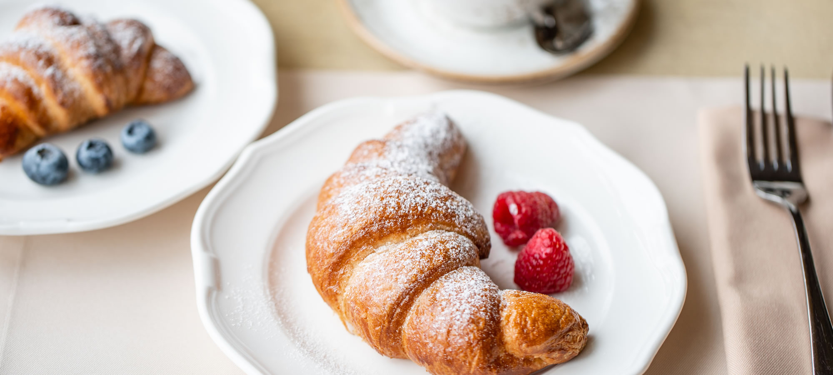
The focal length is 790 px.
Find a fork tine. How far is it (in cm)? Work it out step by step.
Position in the image: (749, 123)
Edges: (746, 64), (751, 170)
Size in the image = sqrt((751 - 746)**2 + (170 - 64)**2) = 106 px
Actual size ~ 4.1 cm
Distance from the camera = focal length * actual size / size in the image = 790 * 4.1 / 106 = 30.6 cm
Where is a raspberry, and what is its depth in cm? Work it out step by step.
Position in the image: (522, 215)
Edges: (495, 224), (557, 205)
Size in the image = sqrt((557 - 495)**2 + (224 - 205)**2) = 65 px
Actual size ~ 2.3 cm
Distance from the camera = focal length * actual size / size in the image = 790 * 2.3 / 65 = 28.0 cm
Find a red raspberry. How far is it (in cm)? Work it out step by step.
Position in the image: (544, 263)
Edges: (537, 291), (554, 229)
Size in the image = sqrt((554 - 537)**2 + (291 - 229)**2) = 64 px
Actual size ~ 2.1 cm
Distance from the camera = focal length * actual size / size in the image = 790 * 2.1 / 64 = 25.9 cm
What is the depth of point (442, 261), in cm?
23.5
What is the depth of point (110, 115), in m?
0.323
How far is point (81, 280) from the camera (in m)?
0.269
